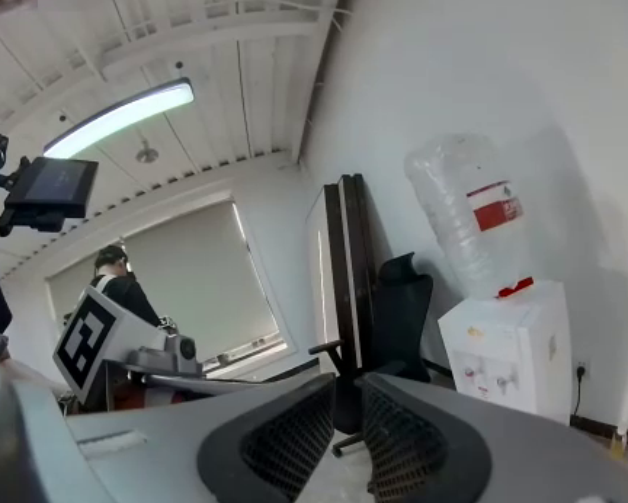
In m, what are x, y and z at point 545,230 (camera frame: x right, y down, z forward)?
(0.774, -0.090, 0.500)

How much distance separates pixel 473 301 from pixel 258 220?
2.47 m

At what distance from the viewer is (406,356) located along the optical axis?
99.6 cm

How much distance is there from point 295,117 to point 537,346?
8.274ft

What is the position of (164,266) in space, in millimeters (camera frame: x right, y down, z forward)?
(-1874, 165, 2581)

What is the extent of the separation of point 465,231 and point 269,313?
8.330ft

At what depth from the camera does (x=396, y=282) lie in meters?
1.27

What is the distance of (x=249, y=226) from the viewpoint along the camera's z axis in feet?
8.68

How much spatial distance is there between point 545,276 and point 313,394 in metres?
0.93

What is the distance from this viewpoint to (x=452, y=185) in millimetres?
462

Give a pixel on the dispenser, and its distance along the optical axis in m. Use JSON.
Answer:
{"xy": [519, 348], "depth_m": 0.324}

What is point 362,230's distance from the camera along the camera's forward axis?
152.8 centimetres

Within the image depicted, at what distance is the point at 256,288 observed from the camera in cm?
269.8

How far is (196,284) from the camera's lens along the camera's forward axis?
2613 millimetres

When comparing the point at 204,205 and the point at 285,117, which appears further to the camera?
the point at 204,205

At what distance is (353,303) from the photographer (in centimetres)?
144.8

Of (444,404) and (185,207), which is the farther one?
(185,207)

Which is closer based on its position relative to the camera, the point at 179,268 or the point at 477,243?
the point at 477,243
